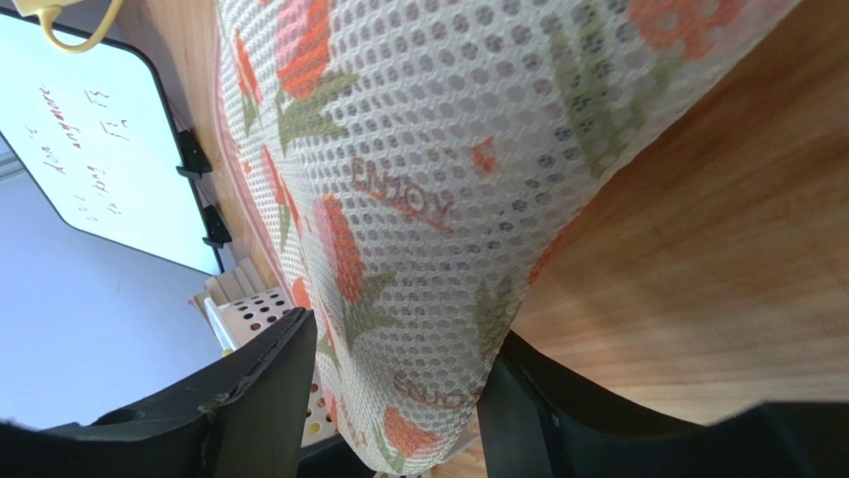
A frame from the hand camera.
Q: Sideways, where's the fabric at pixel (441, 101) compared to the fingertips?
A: To be in line with the fabric, the fingertips should slide 0.009 metres to the right.
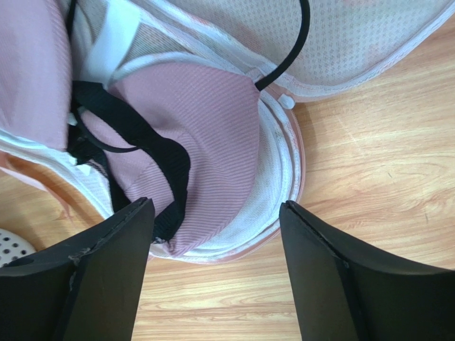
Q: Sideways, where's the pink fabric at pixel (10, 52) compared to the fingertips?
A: To be in line with the pink fabric at pixel (10, 52), the fingertips should slide 0.131 metres to the left.
